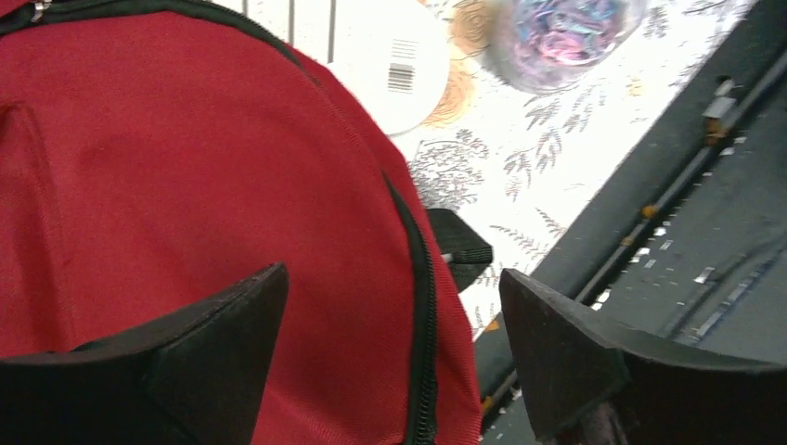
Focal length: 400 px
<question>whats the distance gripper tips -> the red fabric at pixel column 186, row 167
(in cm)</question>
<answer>10.4</answer>
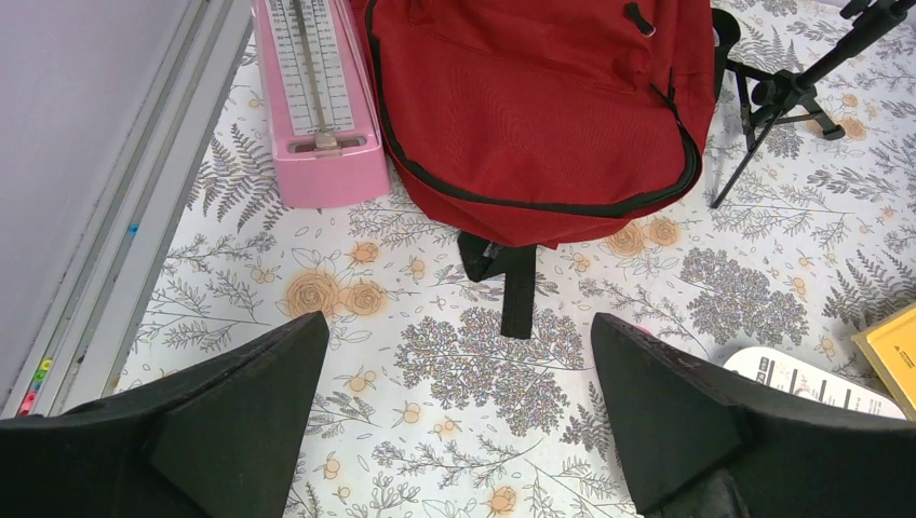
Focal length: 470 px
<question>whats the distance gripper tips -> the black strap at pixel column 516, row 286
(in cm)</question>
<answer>25.1</answer>
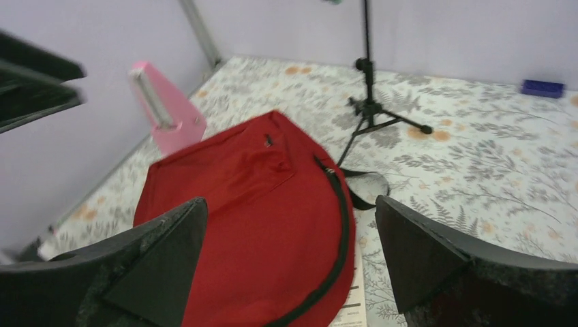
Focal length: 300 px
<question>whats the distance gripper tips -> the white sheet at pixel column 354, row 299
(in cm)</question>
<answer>29.8</answer>
